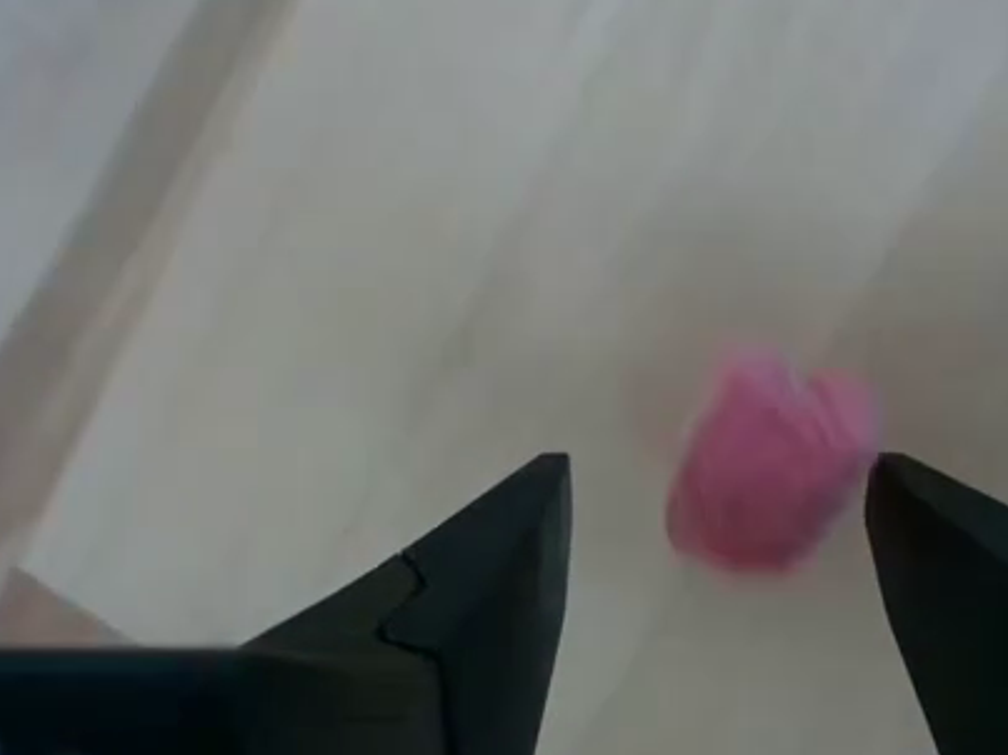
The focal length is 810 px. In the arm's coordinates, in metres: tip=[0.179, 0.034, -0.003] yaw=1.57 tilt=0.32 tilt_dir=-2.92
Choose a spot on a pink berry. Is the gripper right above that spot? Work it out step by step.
Pink berry: at (769, 461)
Going straight down, the gripper lands at: (699, 487)
Gap right in the picture ≈ 0.009 m
Gap up in the picture ≈ 0.004 m
Picture right, in the arm's axes = (cos(yaw), sin(yaw)) = (cos(1.57), sin(1.57)) = (0.001, 1.000)
Picture up, in the arm's axes = (-sin(yaw), cos(yaw)) = (-1.000, 0.001)
Move = gap right · picture right + gap up · picture up = 0.009 · (0.001, 1.000) + 0.004 · (-1.000, 0.001) = (-0.004, 0.009) m
Goal = tip + move = (0.179, 0.034) + (-0.004, 0.009) = (0.175, 0.043) m
Length of the move = √((-0.004)² + 0.009²) = 0.010 m
Lined up (within 0.02 m)? 0.010 < 0.02, so yes
